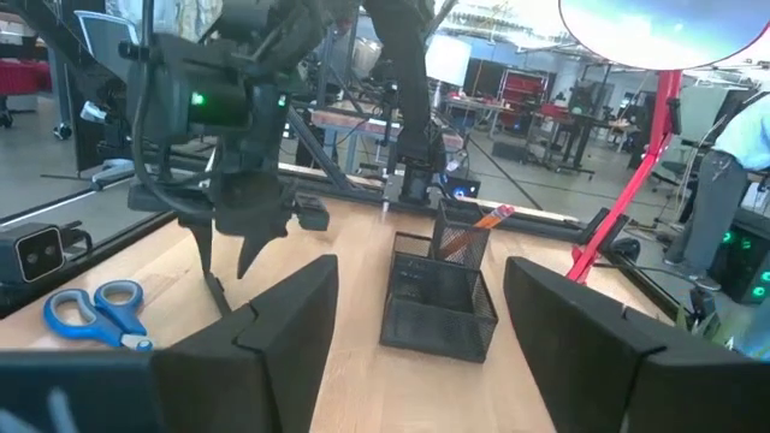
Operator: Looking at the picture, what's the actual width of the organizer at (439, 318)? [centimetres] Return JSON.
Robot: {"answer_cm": 12.5}
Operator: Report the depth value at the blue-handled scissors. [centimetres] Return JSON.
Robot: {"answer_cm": 34.5}
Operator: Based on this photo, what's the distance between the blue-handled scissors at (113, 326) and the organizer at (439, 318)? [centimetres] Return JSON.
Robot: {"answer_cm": 29.9}
